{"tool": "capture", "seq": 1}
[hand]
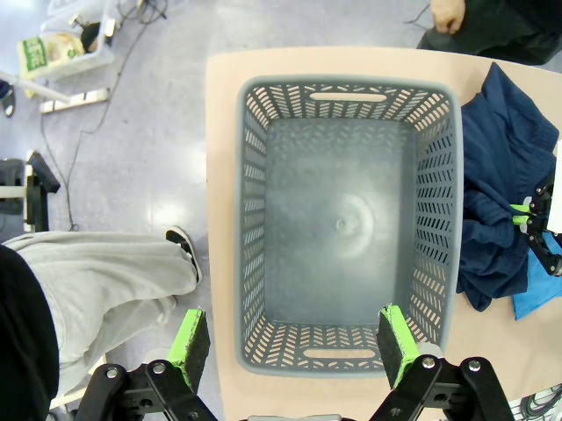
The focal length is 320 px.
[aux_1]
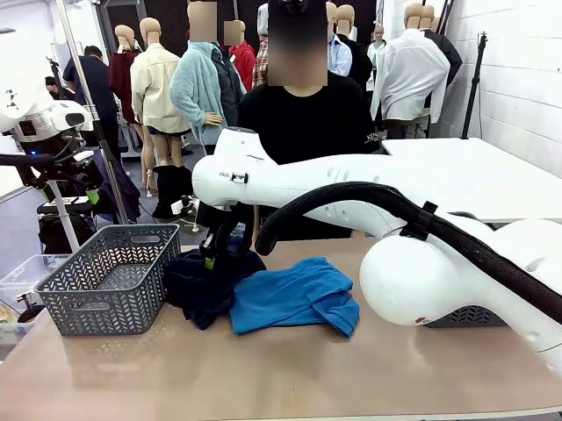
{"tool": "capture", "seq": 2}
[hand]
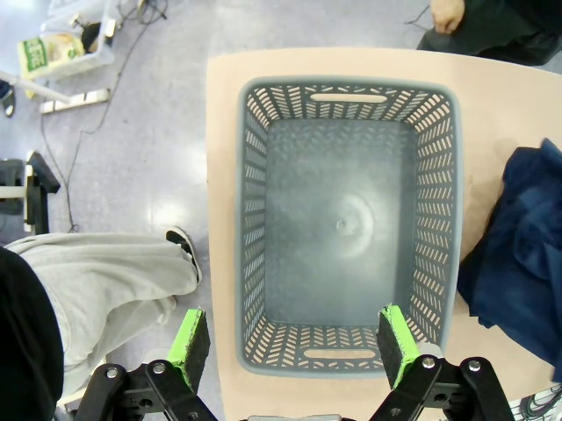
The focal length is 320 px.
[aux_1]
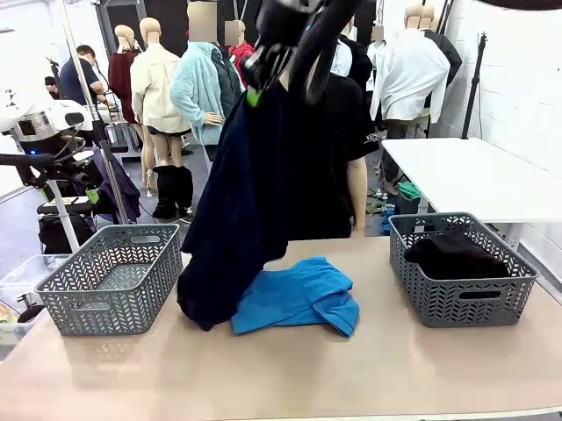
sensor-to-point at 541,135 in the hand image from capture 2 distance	372mm
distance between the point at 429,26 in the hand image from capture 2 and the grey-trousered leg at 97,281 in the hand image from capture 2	1564mm
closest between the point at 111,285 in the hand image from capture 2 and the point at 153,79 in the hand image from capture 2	the point at 111,285 in the hand image from capture 2
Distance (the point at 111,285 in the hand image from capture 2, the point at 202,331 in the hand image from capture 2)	626mm
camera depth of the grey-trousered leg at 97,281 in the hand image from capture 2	581mm
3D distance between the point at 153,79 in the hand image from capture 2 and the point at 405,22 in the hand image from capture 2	1179mm
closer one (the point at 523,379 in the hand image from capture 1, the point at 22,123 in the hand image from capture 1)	the point at 523,379 in the hand image from capture 1
